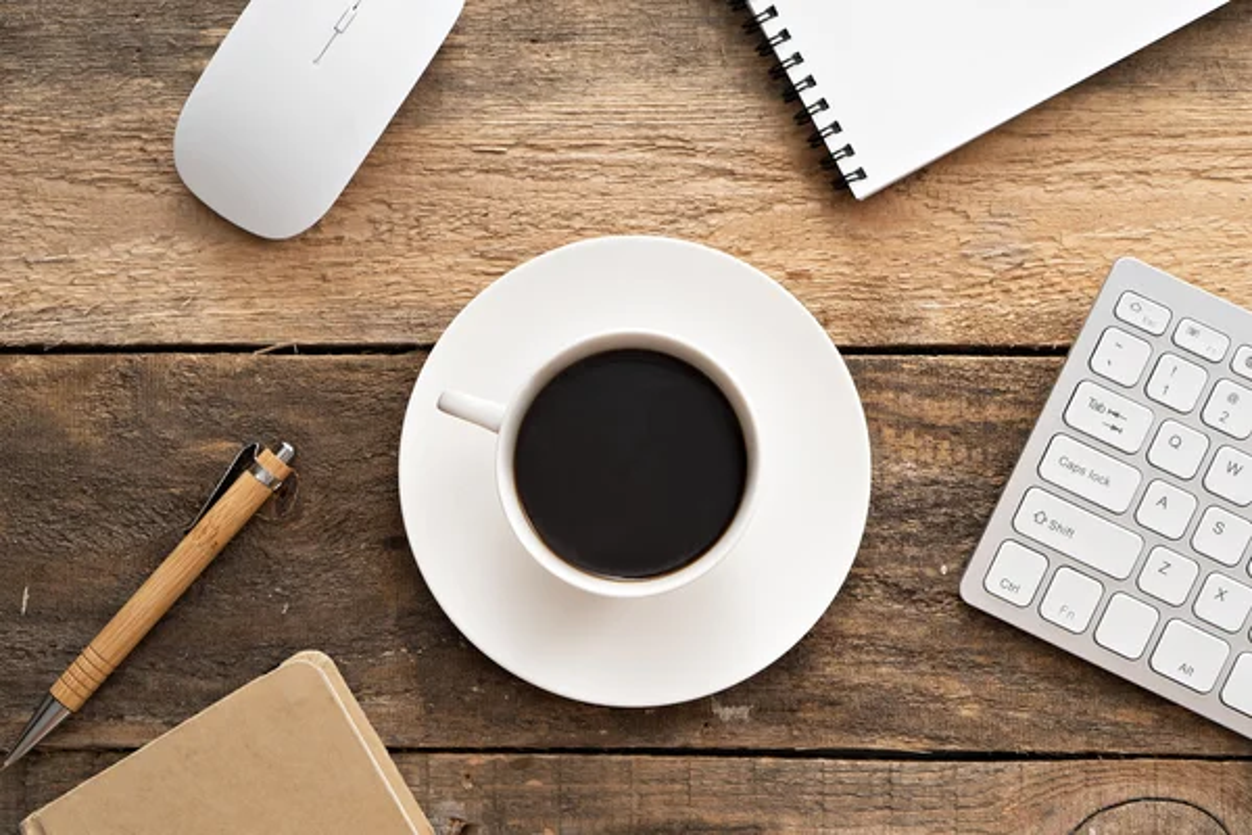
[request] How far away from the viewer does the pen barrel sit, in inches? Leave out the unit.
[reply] 24.2
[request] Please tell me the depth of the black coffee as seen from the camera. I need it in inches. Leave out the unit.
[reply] 23.1
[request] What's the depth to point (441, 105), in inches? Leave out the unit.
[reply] 24.8
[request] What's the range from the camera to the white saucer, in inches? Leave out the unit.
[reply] 23.4
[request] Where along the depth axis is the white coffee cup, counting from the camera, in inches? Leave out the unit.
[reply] 22.3
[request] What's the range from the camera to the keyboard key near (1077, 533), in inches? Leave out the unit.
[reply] 24.0
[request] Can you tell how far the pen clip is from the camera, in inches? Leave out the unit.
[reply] 24.6
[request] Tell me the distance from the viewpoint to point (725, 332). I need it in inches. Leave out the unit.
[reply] 23.4
